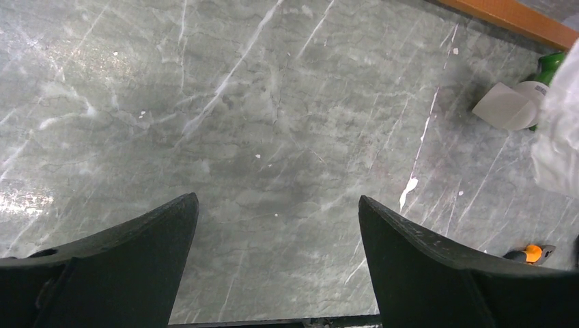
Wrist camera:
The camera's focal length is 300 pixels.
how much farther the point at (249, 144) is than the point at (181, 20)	3 cm.
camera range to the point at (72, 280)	6 cm.
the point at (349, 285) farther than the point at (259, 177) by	6 cm.
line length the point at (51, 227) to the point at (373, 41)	23 cm.
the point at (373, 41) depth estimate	22 cm.
